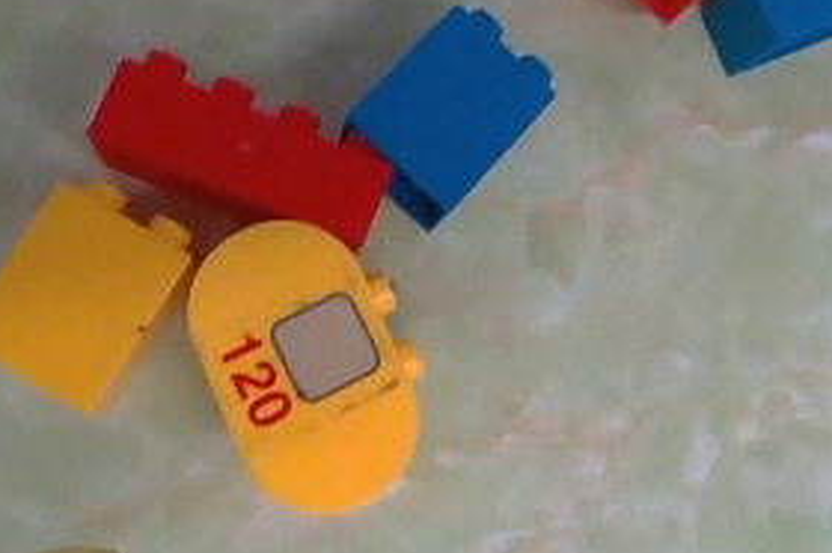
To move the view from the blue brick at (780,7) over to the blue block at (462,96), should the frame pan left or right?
left
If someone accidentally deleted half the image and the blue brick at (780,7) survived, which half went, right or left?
left
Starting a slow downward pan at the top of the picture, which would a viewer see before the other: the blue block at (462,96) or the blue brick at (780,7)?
the blue brick
